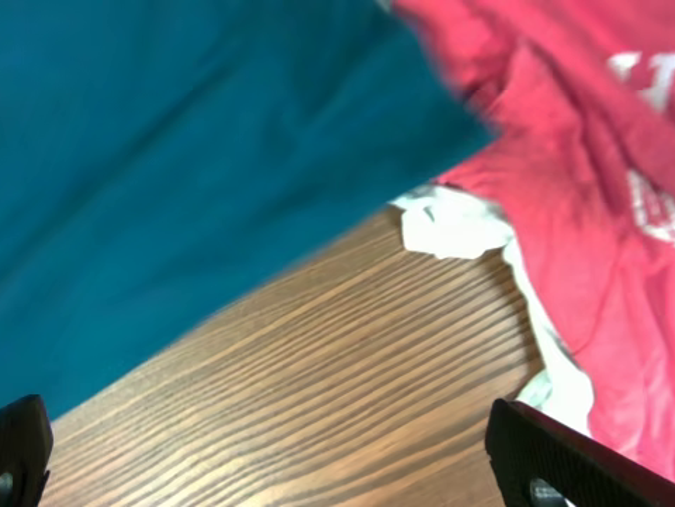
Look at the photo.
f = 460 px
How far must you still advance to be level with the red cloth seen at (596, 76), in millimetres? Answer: 207
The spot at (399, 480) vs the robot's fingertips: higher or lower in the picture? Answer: lower
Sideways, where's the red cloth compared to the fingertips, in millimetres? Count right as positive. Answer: 181
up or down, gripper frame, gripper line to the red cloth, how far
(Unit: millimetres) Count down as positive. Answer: -55
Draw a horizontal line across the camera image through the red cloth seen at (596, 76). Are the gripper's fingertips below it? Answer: yes
